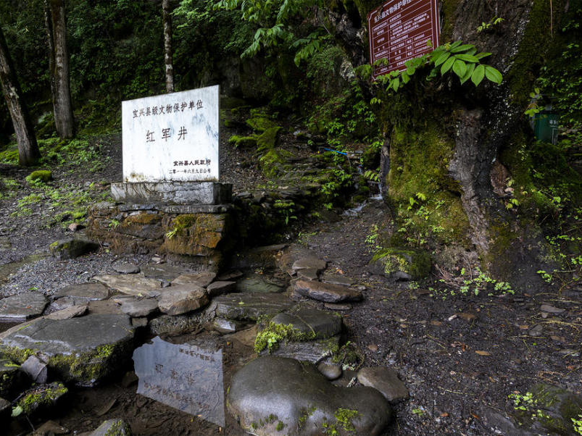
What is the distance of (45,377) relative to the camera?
2304 mm

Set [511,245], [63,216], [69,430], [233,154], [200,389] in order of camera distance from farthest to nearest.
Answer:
1. [233,154]
2. [63,216]
3. [511,245]
4. [200,389]
5. [69,430]

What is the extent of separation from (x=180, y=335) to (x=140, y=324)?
38cm

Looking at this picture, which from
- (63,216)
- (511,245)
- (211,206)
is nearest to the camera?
(511,245)

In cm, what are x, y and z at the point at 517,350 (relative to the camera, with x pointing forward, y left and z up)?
(246, -165, -97)

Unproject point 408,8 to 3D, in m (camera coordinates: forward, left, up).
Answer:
(3.53, -1.25, 2.23)

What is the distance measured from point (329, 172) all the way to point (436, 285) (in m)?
4.89

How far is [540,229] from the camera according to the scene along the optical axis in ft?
11.2

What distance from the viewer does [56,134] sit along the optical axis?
13.2 metres

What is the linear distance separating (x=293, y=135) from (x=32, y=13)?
16.1 metres

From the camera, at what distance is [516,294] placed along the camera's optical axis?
10.3ft

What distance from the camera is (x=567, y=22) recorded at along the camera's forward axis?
7.59 metres

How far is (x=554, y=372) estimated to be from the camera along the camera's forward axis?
7.19 feet

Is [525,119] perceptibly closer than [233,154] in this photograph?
Yes

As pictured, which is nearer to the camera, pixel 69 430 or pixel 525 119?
pixel 69 430

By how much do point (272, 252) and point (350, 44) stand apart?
10.2 ft

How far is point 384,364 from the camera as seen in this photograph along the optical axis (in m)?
2.45

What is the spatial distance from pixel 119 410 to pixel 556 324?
334 centimetres

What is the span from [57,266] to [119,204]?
1.25 metres

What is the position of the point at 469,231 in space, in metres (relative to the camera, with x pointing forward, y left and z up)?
(3.54, -1.88, -0.14)

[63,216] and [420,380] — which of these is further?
[63,216]

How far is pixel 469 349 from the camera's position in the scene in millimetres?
2521

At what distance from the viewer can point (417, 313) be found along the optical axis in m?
3.06
